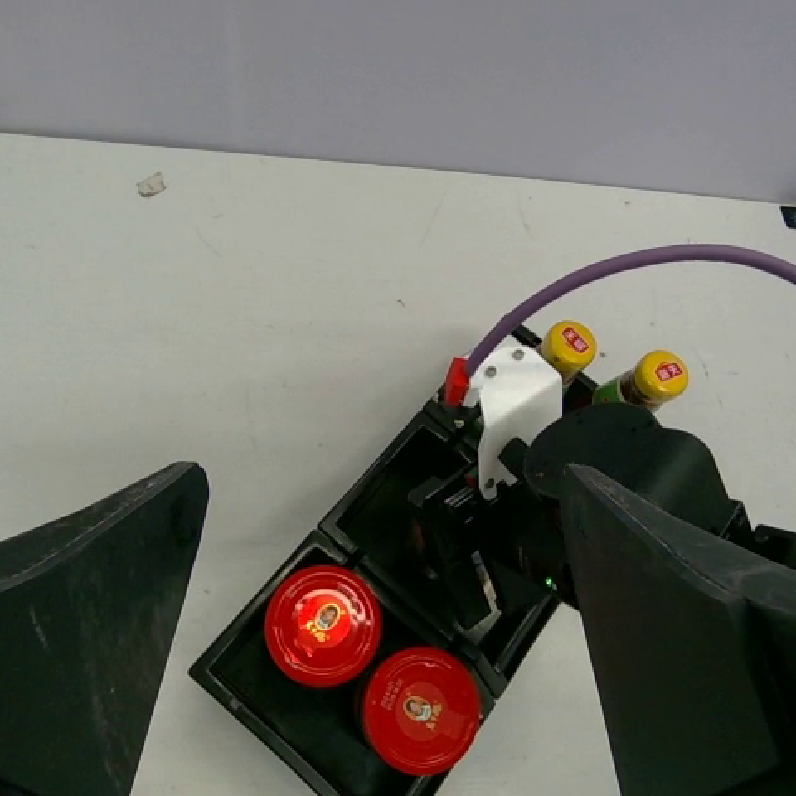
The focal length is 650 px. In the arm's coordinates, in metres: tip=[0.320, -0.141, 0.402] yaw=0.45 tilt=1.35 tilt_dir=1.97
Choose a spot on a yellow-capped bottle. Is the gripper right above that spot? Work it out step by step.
Yellow-capped bottle: pixel (657, 380)
Going straight down, the gripper lands at: (301, 623)
Error right in the picture: about 0.208 m
Error up in the picture: about 0.145 m
Picture right, in the arm's axes = (cos(yaw), sin(yaw)) = (cos(0.45), sin(0.45)) = (0.900, 0.435)
Picture up, in the arm's axes = (-sin(yaw), cos(yaw)) = (-0.435, 0.900)
Move = error right * picture right + error up * picture up = 0.208 * (0.900, 0.435) + 0.145 * (-0.435, 0.900) = (0.124, 0.221) m
Goal = tip + move = (0.320, -0.141) + (0.124, 0.221) = (0.444, 0.080) m
Distance to move = sqrt(0.124^2 + 0.221^2) = 0.253 m
Lined up (within 0.02 m)? 0.253 >= 0.02, so no
